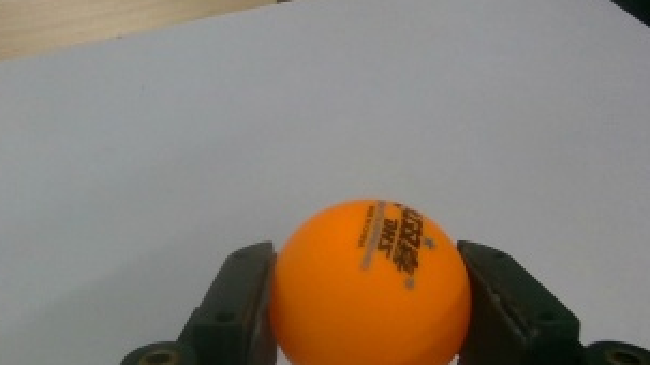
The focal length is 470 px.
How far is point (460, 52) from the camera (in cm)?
32.2
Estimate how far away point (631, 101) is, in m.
0.327
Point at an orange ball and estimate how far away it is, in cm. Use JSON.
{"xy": [372, 288], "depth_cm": 7.0}
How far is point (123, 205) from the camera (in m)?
0.207
